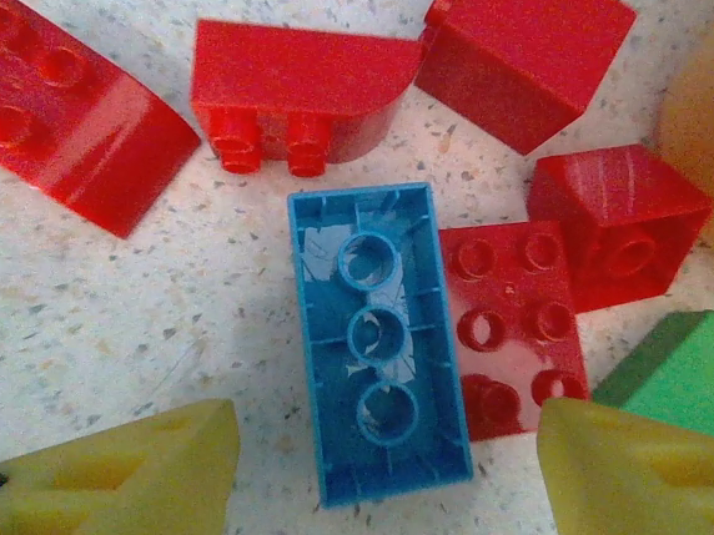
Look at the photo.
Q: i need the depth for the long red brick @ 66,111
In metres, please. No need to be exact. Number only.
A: 0.10
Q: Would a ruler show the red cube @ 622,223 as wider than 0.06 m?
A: No.
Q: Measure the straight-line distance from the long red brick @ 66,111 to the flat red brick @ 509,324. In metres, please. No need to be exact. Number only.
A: 0.11
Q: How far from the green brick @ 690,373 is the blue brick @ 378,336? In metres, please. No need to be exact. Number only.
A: 0.08
